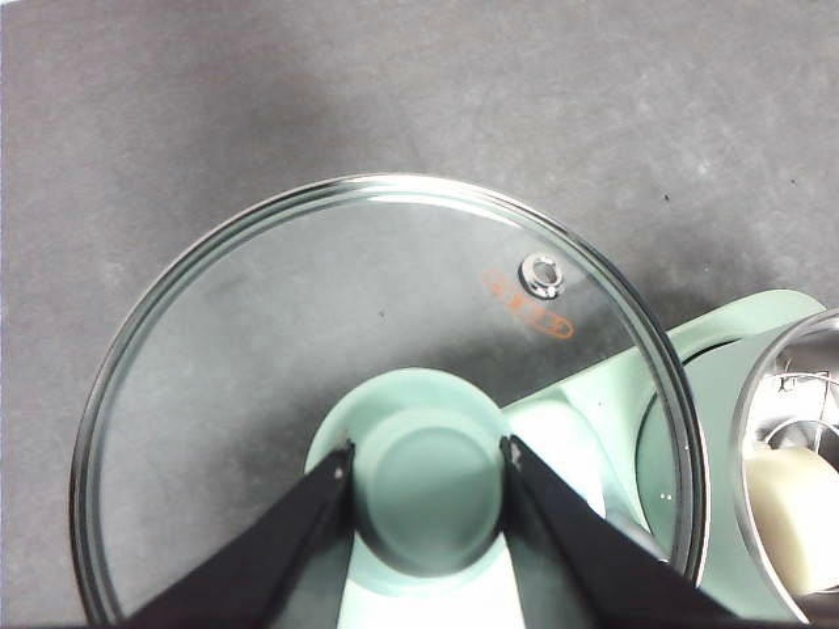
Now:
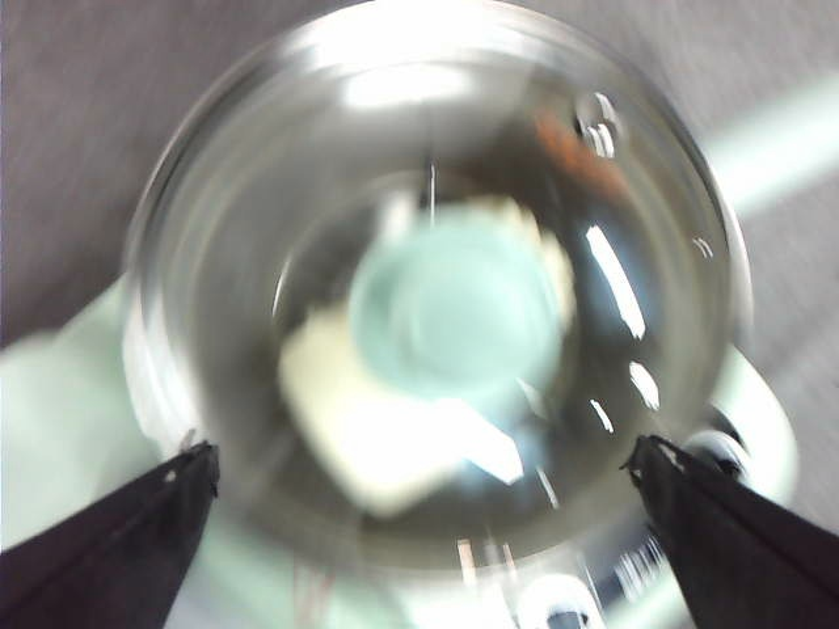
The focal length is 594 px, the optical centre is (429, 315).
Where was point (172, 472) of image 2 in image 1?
on the gripper
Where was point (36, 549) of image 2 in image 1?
on the gripper
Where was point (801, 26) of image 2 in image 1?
out of view
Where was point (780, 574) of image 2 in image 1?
on the gripper
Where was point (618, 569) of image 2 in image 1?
out of view
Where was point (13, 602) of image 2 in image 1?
on the gripper
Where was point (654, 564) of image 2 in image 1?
out of view
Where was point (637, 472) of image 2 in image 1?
on the gripper
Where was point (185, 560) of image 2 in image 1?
on the gripper
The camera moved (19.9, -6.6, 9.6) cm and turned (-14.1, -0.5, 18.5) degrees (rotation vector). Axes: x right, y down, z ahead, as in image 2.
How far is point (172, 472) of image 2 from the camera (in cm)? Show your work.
Same point in image 1: it moves with the camera, so can't triangulate
Depth: about 10.7 cm
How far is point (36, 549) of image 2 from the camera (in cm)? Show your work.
Same point in image 1: it moves with the camera, so can't triangulate
Depth: about 8.3 cm
